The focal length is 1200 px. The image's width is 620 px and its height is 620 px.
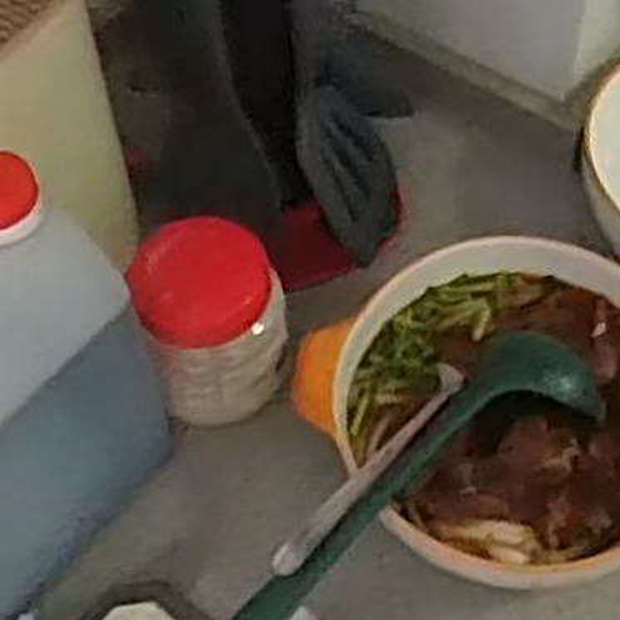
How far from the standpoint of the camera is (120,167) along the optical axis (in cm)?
70.3

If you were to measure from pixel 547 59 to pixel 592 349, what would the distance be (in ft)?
0.600

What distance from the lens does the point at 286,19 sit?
0.608m

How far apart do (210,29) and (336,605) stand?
30.0 cm

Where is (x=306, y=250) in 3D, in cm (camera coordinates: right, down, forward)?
(-0.2, -3.5, 70.0)

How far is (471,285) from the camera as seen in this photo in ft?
2.216

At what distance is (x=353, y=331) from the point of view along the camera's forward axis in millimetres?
637

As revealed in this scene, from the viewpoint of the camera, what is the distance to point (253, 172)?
67.6 cm

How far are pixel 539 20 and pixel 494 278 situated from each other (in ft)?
0.511

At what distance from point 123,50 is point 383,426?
24.5cm

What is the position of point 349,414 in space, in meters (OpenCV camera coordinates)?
(0.021, 0.054, 0.636)

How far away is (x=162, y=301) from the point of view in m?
0.603

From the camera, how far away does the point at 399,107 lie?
0.755 metres

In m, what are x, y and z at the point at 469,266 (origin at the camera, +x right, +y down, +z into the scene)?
(0.087, -0.024, 0.657)

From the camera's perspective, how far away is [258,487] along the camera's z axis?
683 mm

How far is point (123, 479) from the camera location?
65.0 cm
